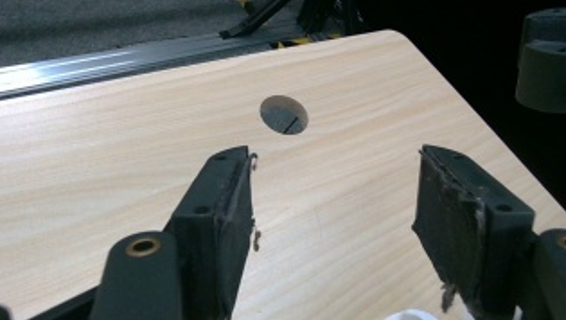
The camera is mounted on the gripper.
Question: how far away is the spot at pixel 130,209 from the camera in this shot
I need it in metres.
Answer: 0.290 metres

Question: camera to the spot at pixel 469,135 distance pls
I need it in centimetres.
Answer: 45.1 centimetres

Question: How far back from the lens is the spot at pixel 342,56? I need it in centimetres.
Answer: 46.4 centimetres

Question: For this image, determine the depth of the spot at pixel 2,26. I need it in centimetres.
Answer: 112.7 centimetres

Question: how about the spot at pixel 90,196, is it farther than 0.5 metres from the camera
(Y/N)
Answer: N

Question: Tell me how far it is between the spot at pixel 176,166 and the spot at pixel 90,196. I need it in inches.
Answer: 2.6 inches

